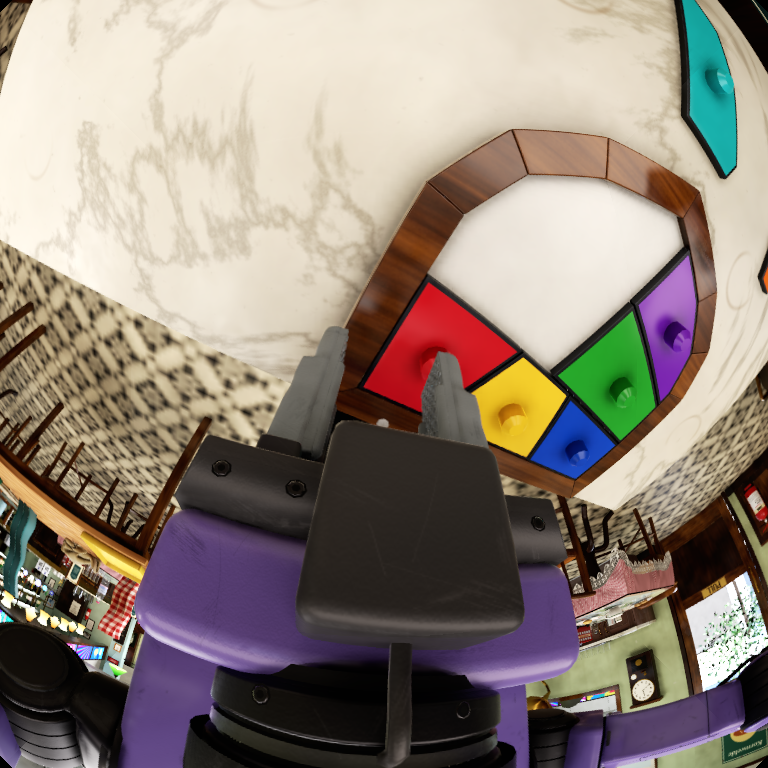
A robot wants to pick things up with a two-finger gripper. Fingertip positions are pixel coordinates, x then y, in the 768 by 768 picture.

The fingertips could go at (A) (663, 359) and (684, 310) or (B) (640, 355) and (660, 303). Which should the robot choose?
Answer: A

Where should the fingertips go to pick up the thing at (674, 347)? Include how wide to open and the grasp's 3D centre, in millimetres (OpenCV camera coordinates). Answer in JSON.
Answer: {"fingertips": [[663, 367], [682, 300]], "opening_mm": 63, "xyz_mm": [234, -39, 184]}

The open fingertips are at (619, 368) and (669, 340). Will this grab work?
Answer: No

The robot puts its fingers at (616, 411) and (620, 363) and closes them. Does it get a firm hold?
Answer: Yes

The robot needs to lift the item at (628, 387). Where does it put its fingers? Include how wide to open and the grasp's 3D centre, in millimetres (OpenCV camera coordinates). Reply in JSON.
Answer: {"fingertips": [[593, 402], [645, 375]], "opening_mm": 55, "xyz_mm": [197, 4, 218]}

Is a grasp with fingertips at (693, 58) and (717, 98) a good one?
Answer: No

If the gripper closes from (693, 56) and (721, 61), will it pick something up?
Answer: No

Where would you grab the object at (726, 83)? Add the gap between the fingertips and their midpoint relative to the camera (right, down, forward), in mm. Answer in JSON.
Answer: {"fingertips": [[704, 61], [725, 102]], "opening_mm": 36, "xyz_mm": [246, -223, 60]}

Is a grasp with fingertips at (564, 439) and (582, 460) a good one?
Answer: Yes

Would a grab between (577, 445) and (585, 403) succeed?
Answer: No

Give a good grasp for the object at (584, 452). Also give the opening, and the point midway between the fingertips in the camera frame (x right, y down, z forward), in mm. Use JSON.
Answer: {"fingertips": [[564, 470], [585, 425]], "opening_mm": 63, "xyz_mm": [180, 62, 262]}

